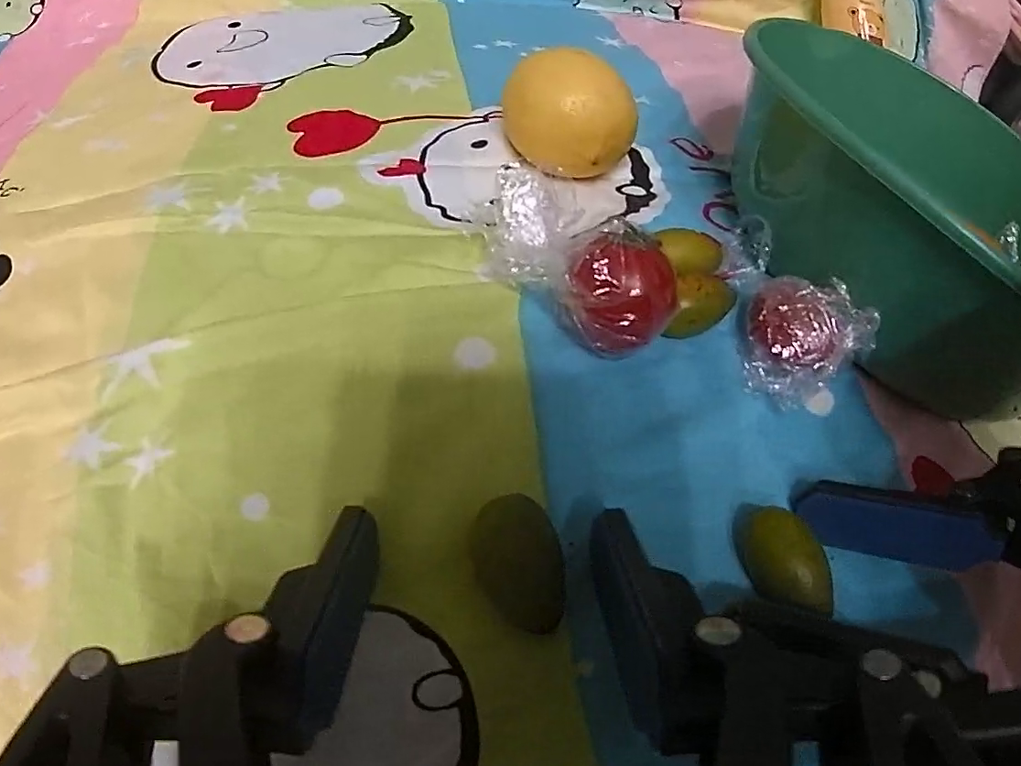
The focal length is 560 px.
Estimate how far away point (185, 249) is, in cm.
16.8
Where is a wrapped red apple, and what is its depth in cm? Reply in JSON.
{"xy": [620, 294], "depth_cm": 14.3}
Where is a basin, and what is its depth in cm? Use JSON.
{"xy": [950, 239], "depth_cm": 11.0}
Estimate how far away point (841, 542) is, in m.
0.12
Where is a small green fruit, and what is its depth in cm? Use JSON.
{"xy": [518, 574], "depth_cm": 11.4}
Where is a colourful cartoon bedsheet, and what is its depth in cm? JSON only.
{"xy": [216, 331], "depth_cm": 15.0}
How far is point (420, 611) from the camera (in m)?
0.11
